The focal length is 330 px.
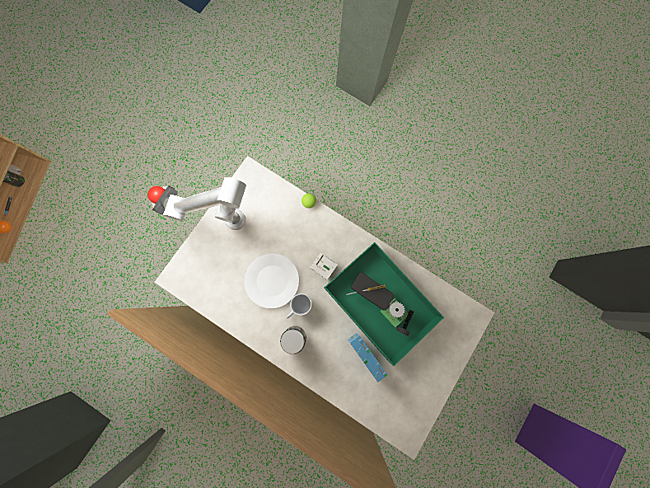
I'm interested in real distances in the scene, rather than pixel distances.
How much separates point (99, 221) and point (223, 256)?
129.6cm

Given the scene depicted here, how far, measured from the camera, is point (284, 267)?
130.1 cm

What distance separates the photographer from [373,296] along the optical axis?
124.0 centimetres

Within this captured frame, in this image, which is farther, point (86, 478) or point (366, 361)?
point (86, 478)

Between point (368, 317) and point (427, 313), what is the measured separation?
0.235m

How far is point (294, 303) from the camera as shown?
1282mm

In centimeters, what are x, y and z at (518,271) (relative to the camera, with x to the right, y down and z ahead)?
(123.1, 17.8, 208.3)

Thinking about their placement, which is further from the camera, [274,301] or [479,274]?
[479,274]

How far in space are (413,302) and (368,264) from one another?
229mm

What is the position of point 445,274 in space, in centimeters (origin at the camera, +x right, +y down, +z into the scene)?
(76.0, 19.3, 207.0)

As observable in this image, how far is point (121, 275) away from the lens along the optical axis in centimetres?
202.4

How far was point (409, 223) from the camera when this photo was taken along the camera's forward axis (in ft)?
6.954

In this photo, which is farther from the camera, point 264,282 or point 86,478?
point 86,478

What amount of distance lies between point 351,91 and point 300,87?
355 millimetres

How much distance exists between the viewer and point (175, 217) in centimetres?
104.3

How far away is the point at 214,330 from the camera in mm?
1680

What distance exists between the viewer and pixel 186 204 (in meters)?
1.000

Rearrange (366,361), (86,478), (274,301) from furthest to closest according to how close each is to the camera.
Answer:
(86,478) → (274,301) → (366,361)

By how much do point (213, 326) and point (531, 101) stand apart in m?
2.543

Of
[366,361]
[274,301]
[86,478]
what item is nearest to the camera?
[366,361]

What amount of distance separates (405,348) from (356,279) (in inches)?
12.62

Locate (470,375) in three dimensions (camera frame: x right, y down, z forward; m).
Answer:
(0.878, 0.794, 1.971)

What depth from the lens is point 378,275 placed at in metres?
1.309
